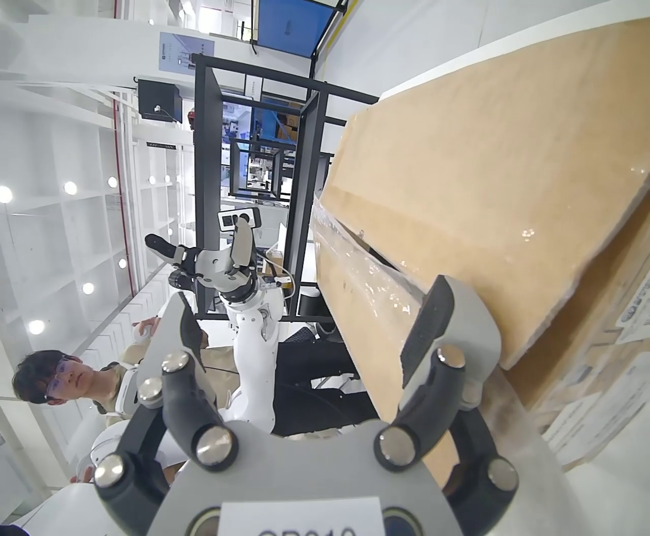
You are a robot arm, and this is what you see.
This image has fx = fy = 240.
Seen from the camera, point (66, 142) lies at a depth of 3163 mm.
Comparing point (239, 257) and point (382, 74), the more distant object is point (382, 74).
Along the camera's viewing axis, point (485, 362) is 77 mm out.
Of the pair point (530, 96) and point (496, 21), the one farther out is point (496, 21).
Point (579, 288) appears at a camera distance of 80 mm.
